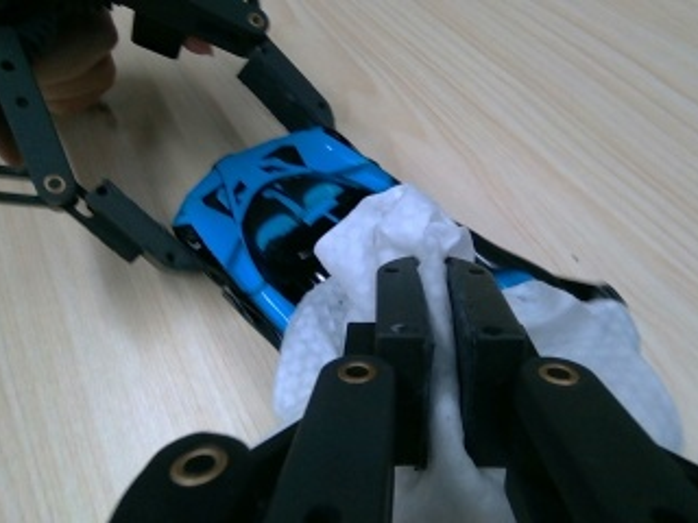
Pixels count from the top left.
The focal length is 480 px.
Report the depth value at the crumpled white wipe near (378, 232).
Approximately 3.4 inches.
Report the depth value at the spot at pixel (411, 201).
Approximately 3.5 inches.
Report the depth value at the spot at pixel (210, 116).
Approximately 8.8 inches.
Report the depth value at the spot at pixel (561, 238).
Approximately 6.5 inches.
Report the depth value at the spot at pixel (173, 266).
Approximately 6.0 inches.
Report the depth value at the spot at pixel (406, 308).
Approximately 2.9 inches.
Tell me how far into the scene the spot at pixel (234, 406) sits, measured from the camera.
About 5.7 inches.
